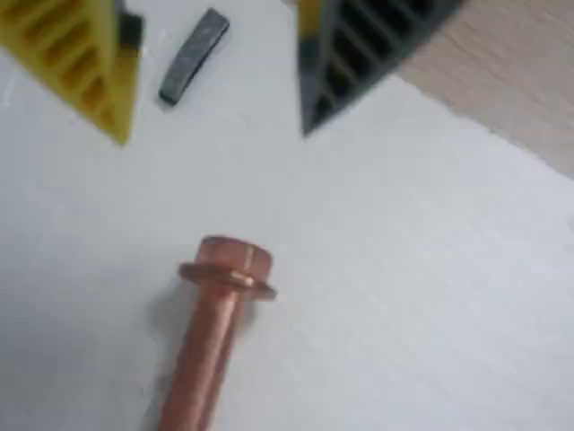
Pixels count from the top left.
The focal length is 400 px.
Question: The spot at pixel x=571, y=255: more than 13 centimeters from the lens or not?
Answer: yes

